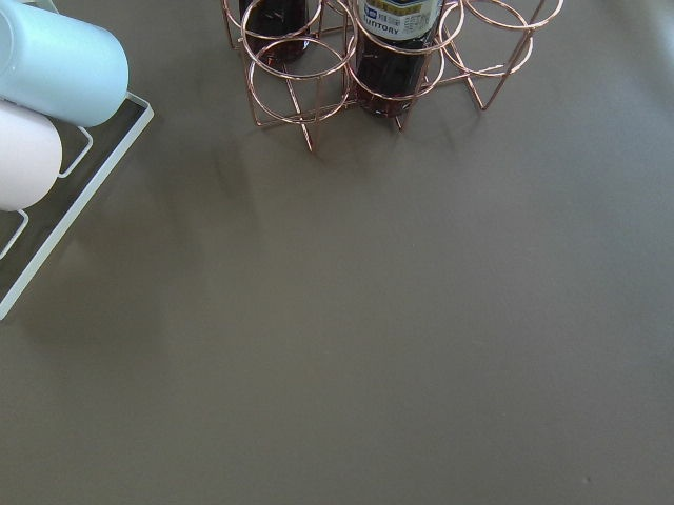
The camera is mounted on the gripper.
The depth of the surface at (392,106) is 46 cm.
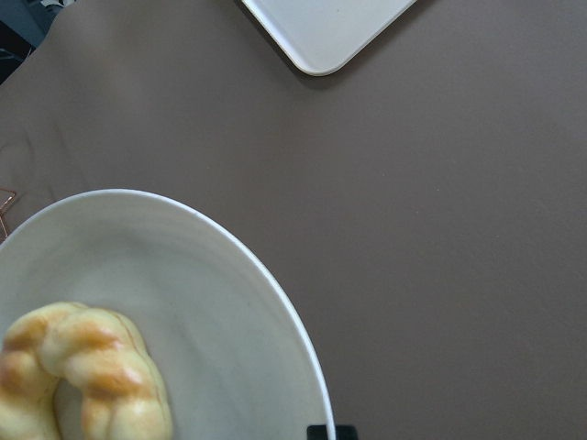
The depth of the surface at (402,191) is 37 cm.
